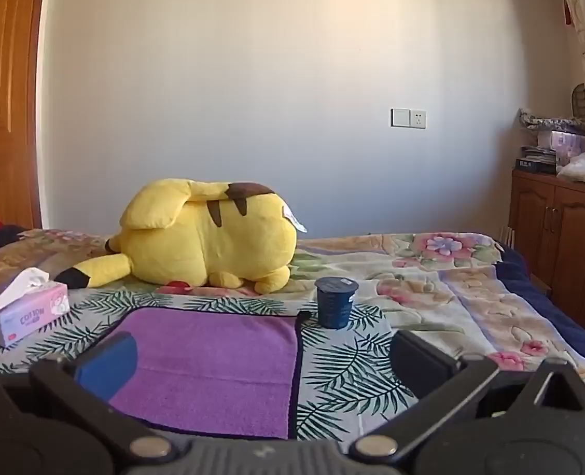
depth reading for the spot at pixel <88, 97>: 169 cm
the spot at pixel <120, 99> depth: 170 cm
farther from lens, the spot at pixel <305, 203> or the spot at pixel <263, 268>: the spot at pixel <305, 203>
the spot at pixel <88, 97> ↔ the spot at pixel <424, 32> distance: 171 cm
